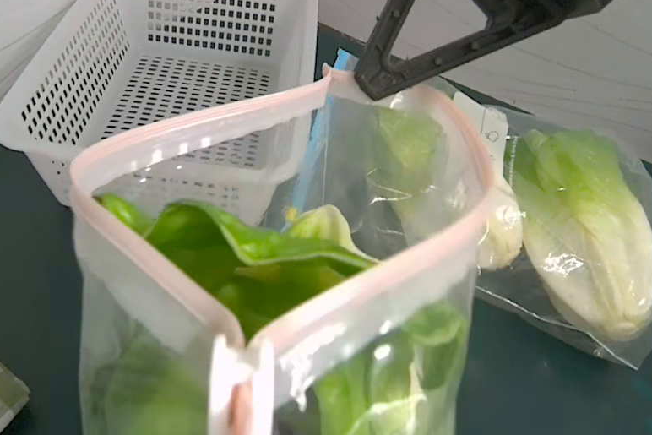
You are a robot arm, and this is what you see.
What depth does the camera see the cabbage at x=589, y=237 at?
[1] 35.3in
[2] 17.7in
[2] 17.7in

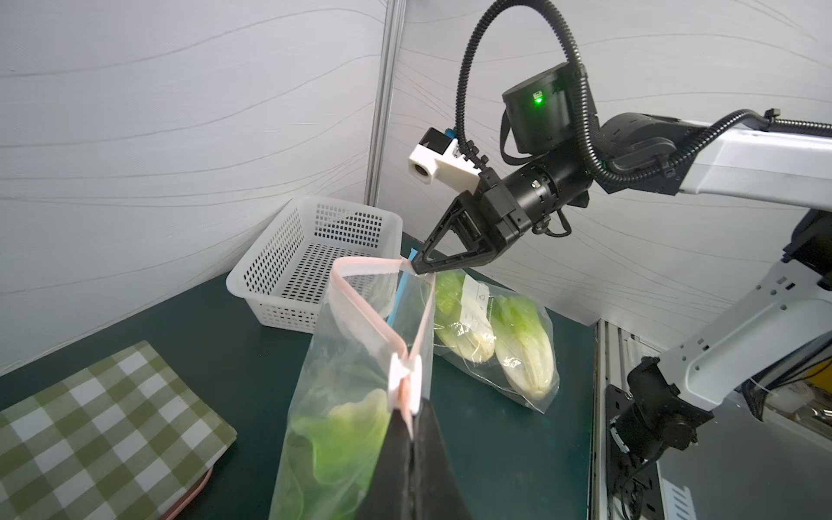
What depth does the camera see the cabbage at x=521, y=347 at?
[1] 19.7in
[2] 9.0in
[1] 19.7in

